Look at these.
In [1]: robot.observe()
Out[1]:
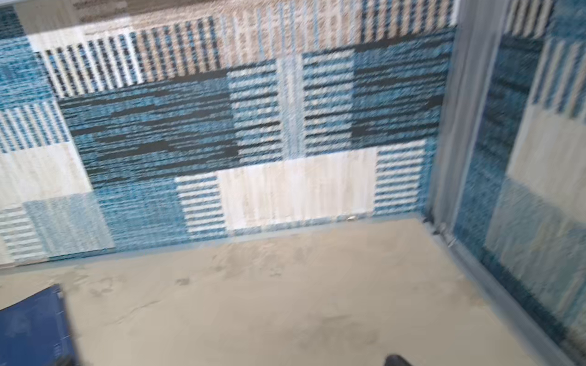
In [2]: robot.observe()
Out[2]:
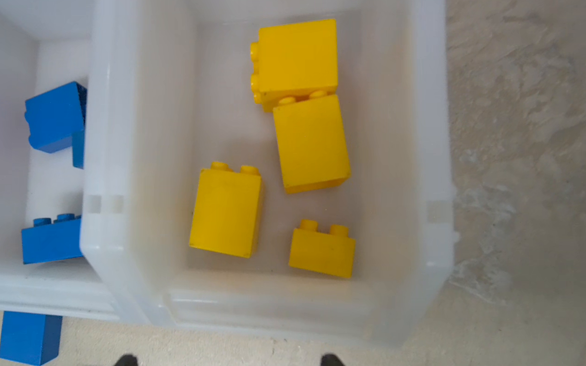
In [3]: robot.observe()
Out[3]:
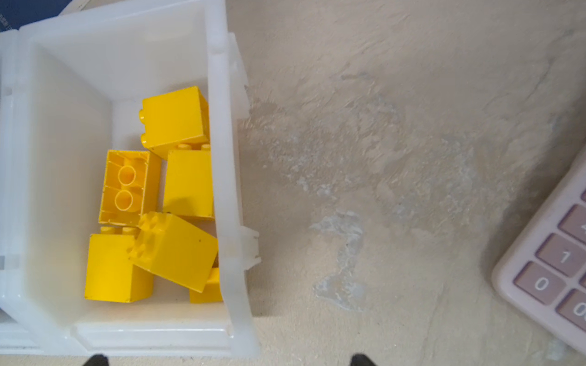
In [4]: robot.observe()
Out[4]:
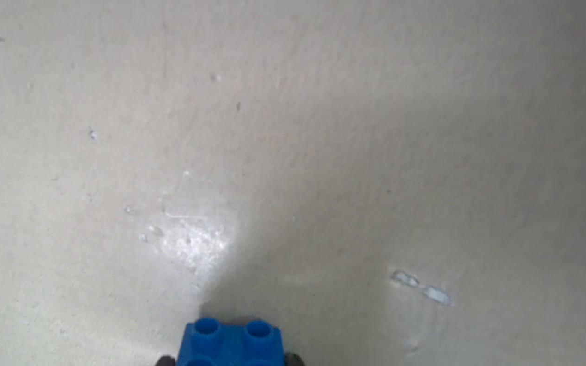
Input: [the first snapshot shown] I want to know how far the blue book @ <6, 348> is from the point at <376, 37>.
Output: About 23.5in.
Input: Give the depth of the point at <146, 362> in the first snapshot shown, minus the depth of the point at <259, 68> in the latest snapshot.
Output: 9.4in.
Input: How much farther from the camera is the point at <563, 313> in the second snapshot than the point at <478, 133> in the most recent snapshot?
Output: 3.6in.
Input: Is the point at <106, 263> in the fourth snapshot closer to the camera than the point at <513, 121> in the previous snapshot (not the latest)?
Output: Yes.
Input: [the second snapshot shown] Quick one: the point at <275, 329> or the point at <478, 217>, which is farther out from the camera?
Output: The point at <478, 217>.
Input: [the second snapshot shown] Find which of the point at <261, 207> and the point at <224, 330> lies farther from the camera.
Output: The point at <261, 207>.
